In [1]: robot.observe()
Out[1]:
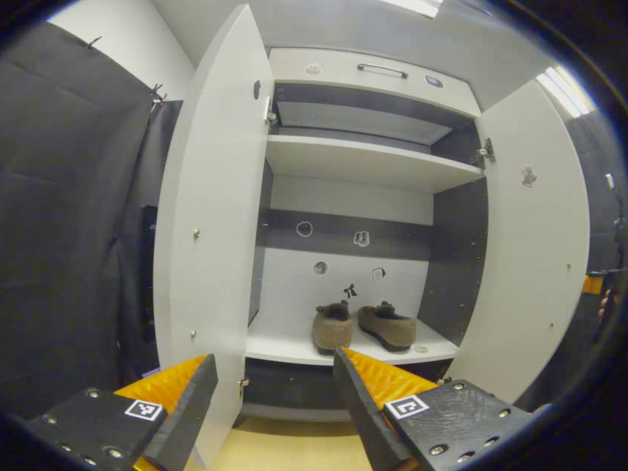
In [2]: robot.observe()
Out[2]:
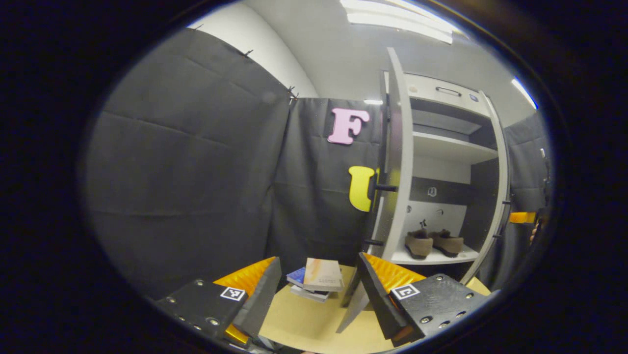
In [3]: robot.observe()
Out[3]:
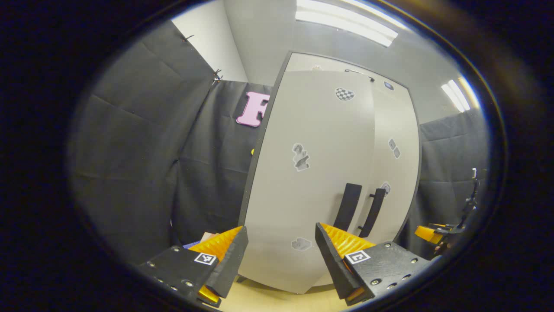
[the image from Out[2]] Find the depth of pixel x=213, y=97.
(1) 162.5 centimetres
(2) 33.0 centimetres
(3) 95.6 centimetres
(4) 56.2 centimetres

4

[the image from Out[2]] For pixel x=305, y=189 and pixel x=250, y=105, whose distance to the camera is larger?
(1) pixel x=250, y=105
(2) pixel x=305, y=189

2

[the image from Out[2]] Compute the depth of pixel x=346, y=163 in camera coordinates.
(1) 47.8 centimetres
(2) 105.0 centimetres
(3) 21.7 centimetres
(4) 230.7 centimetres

2

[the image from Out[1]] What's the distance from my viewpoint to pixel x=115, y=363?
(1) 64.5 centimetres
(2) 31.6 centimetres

1

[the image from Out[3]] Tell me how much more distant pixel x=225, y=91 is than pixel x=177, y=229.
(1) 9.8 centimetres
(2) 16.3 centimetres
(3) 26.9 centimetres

3

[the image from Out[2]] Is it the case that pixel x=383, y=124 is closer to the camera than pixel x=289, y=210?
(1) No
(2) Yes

2

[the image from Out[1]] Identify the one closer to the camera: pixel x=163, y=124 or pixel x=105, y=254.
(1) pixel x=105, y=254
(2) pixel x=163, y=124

1

